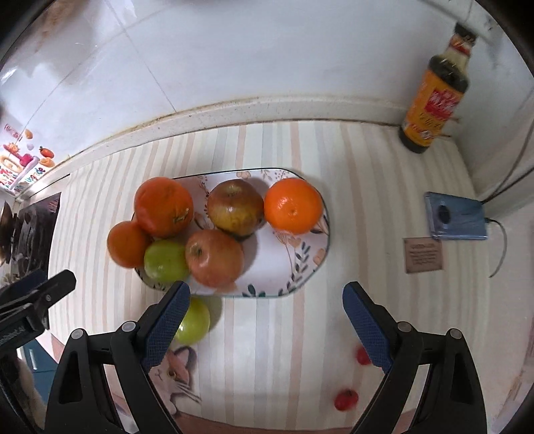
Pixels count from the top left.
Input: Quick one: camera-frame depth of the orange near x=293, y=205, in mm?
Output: 205 mm
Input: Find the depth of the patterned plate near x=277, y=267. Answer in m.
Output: 0.241 m
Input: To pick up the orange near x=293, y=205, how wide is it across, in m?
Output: 0.063 m
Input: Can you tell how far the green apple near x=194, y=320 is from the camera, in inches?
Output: 7.9 in
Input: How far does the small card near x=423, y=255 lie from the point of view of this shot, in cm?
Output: 22.6 cm
